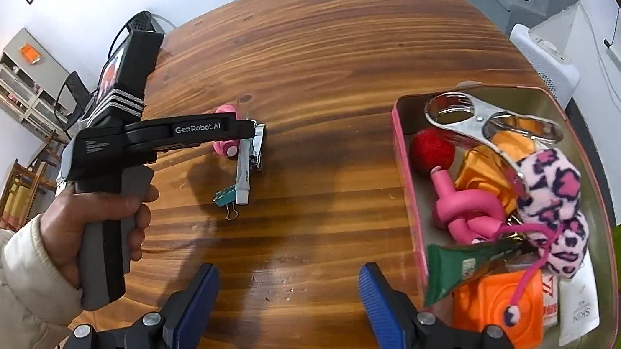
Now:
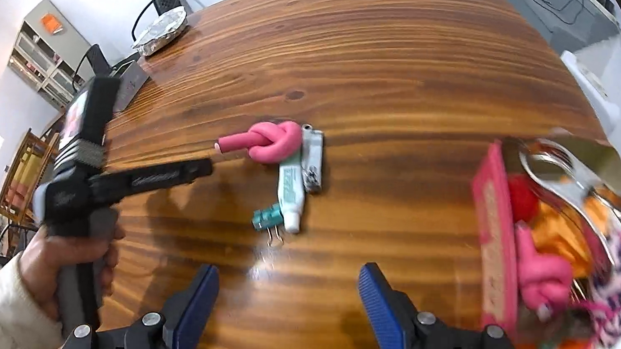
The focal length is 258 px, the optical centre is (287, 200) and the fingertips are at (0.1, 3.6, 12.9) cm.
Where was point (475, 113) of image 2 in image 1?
[400, 89]
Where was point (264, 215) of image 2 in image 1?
[222, 195]
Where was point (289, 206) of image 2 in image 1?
[240, 185]
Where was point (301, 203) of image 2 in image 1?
[249, 182]
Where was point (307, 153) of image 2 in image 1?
[251, 142]
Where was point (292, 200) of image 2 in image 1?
[242, 181]
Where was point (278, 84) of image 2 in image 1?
[231, 91]
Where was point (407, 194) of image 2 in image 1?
[335, 162]
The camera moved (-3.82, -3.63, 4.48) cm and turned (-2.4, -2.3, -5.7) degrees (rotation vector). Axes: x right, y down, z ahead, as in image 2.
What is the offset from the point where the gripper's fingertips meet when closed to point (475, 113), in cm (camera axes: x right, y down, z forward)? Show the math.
In image 1: (400, 89)
Lens distortion: too large to triangulate
Depth by eye: about 19.8 cm
Right of the camera: about 18.9 cm
Down from the camera: about -8.8 cm
Offset = (right, down, depth) - fingertips = (18.9, -8.8, 19.8) - (0.1, 3.6, 12.9) = (18.8, -12.4, 6.9) cm
Is that point where the fingertips would close? no
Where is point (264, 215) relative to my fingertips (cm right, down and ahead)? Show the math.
In image 1: (222, 195)
Lens distortion: small
Without the rotation = (222, 195) rotated by (2.4, 2.3, 5.7) degrees = (234, 178)
Disparity in y = 178 - 215 = -37 px
Pixels from centre = 178 - 200 = -22 px
Depth = (focal length * move down - pixels from centre * move ahead) / disparity = (258 * (-3.63) - (-22) * 4.48) / (-37) = (-936.54 - (-98.56)) / (-37) = -837.98 / (-37) = 22.6 cm
Right of the camera = (x - centre x) * depth / focal length = (264 - 287) * 22.6 / 258 = -2.0 cm
Down from the camera = (y - centre y) * depth / focal length = (215 - 200) * 22.6 / 258 = 1.3 cm
Offset = (right, down, depth) - fingertips = (-2.0, 1.3, 22.6) - (0.1, 3.6, 12.9) = (-2.1, -2.3, 9.7) cm
Is that point where the fingertips would close? no
